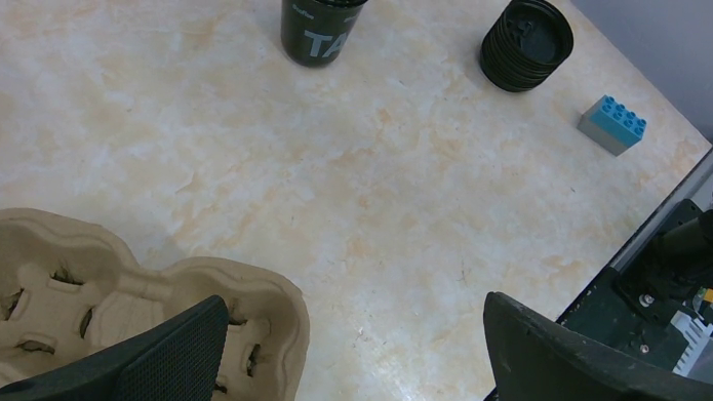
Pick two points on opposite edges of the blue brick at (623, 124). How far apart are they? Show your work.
True span ≈ 6.9 cm
Edge pixels: (595, 104), (641, 138)
Apparent span = √((641 - 595)² + (138 - 104)²) = 57 px
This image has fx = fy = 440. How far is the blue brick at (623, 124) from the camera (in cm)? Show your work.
Depth = focal length · true span / apparent span = 440 · 6.9 / 57 = 53.3 cm
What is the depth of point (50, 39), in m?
0.404
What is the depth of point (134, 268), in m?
0.271
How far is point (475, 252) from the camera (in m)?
0.446
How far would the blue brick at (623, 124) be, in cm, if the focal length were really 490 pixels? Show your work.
Depth = focal length · true span / apparent span = 490 · 6.9 / 57 = 59.3 cm
